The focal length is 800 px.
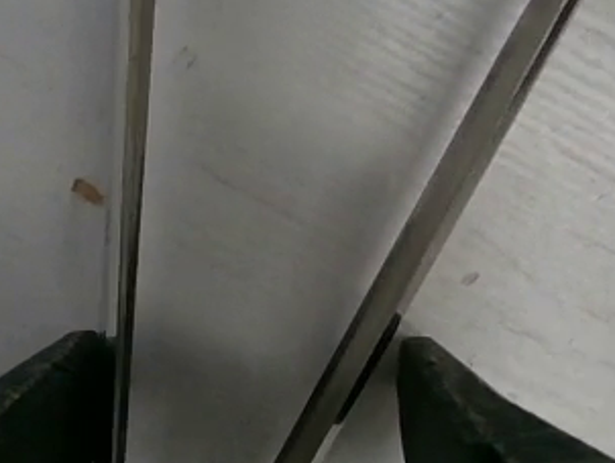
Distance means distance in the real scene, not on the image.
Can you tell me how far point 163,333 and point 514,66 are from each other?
7.9cm

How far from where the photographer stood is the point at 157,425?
15.4 centimetres

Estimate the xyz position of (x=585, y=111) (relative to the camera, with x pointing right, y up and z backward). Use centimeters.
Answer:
(4.8, 2.1, -14.2)

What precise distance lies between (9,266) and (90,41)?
0.04 m

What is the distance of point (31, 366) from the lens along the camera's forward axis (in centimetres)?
12.4

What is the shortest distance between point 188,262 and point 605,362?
0.08 metres

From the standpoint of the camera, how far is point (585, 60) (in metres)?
0.14

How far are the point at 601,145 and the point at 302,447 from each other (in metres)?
0.08

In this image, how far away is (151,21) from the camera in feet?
0.45

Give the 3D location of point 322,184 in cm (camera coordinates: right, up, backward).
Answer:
(0.3, 0.8, -14.4)

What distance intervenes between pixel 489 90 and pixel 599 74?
1.9cm

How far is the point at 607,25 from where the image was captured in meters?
0.14

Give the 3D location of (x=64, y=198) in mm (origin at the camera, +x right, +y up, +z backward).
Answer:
(-44, 6, -144)

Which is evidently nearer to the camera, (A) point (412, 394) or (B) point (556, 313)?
(A) point (412, 394)

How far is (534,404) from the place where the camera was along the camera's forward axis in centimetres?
15.4

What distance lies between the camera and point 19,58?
0.14 metres

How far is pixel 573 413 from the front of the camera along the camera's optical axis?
15.4cm

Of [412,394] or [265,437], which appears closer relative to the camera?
[412,394]

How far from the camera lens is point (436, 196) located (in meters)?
0.14
